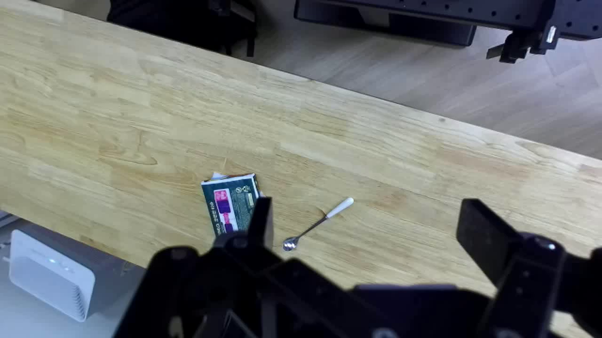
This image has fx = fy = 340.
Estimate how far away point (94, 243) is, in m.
0.828
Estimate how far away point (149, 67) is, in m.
0.676
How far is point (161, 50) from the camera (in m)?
0.662
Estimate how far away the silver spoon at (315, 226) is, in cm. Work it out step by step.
Real size ≈ 17.4 cm
Opposite edges: (282, 249), (354, 201)
Size in the image = √((354 − 282)² + (249 − 201)²) = 87 px
Depth = focal length × real size ÷ size in the image = 340 × 17.4 ÷ 87 = 68.0 cm
